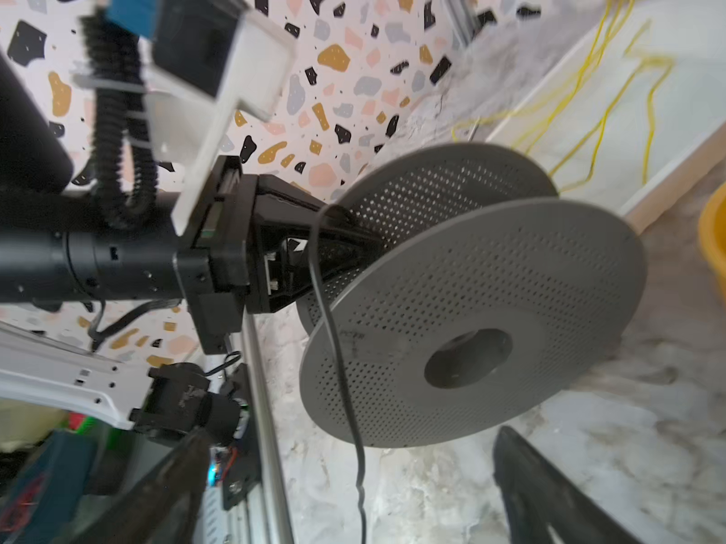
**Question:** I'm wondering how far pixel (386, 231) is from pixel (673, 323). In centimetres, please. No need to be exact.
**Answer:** 22

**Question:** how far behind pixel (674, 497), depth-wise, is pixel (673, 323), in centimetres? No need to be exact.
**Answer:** 4

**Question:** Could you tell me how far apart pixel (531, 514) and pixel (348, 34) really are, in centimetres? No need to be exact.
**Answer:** 69

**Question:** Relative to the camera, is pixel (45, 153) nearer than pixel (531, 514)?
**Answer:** nope

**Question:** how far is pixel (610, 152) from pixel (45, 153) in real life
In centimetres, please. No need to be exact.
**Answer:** 43

